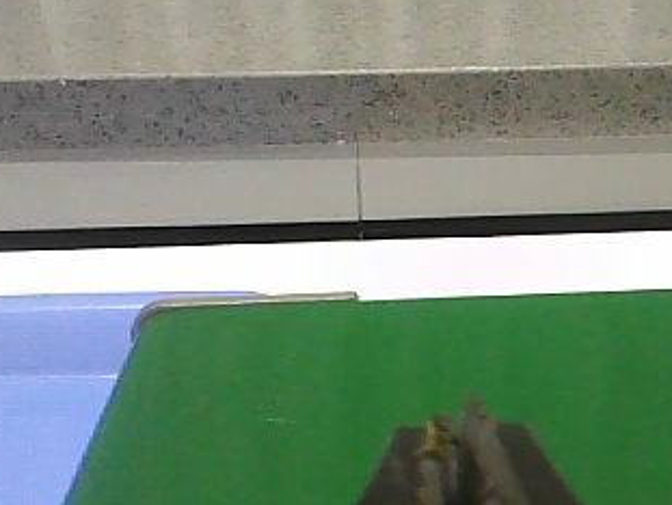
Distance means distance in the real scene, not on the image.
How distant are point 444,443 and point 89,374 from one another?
378 mm

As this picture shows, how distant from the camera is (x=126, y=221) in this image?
602mm

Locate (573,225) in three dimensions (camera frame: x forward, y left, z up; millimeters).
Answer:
(580, -132, 15)

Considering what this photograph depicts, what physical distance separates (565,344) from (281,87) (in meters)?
0.25

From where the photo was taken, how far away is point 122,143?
0.57 metres

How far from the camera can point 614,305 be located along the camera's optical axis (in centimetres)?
36.8

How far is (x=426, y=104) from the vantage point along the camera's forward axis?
544 millimetres

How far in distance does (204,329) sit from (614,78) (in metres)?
0.27

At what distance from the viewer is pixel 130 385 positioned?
0.35 metres

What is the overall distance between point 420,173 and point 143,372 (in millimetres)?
255

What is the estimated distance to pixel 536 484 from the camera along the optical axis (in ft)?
0.33

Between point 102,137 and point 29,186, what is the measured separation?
0.184 feet

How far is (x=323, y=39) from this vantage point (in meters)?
0.59

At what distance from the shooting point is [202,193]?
590 mm

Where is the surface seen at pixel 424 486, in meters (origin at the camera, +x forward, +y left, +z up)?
(0.103, -0.009, -0.023)

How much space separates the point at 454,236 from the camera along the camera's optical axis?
58.9cm

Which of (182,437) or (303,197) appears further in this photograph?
(303,197)

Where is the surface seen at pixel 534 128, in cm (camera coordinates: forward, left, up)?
(54.5, -10.3, 6.5)

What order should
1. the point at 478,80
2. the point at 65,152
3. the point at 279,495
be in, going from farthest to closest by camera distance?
the point at 65,152 > the point at 478,80 > the point at 279,495

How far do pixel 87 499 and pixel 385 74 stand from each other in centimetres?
29.8

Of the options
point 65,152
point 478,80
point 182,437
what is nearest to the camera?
point 182,437

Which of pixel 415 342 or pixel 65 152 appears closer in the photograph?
pixel 415 342

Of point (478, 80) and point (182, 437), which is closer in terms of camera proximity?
point (182, 437)
